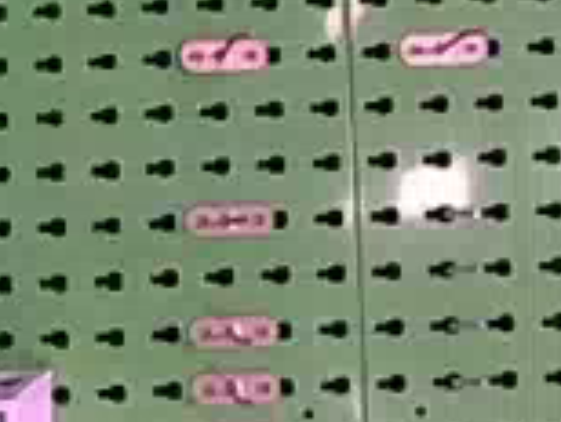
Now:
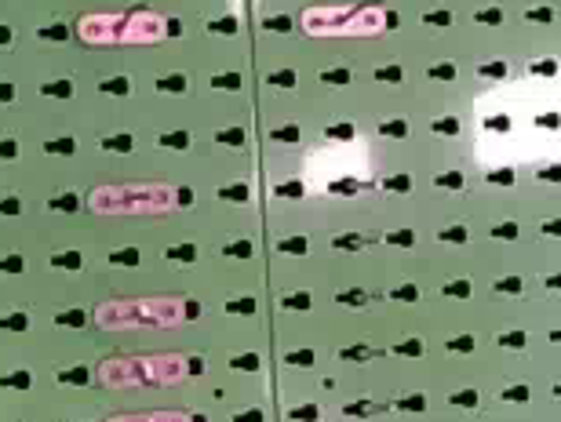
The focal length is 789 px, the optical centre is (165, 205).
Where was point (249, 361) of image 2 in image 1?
[340, 384]
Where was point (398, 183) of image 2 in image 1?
[497, 212]
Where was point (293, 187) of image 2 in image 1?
[388, 213]
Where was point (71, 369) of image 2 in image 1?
[165, 383]
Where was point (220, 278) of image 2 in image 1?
[313, 301]
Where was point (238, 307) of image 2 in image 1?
[330, 330]
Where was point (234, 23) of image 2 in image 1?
[333, 51]
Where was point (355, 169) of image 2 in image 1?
[452, 197]
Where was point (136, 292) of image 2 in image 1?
[230, 312]
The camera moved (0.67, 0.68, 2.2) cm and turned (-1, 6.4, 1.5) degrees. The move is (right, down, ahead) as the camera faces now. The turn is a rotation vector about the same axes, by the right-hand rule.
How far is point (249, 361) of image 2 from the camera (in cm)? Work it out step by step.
In image 1: (340, 384)
Lens distortion: small
With the camera's turn undone = (340, 384) rotated by (1, -6.4, -1.5) degrees = (253, 363)
Shift in x = 253 - 249 = 4 px, too small to triangulate
Estimated depth ~ 71.7 cm
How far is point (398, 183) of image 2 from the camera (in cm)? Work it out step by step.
In image 1: (497, 212)
Lens distortion: small
With the camera's turn undone = (497, 212) rotated by (1, -6.4, -1.5) degrees = (397, 191)
Shift in y = 191 - 183 = 8 px, too small to triangulate
Estimated depth ~ 73.8 cm
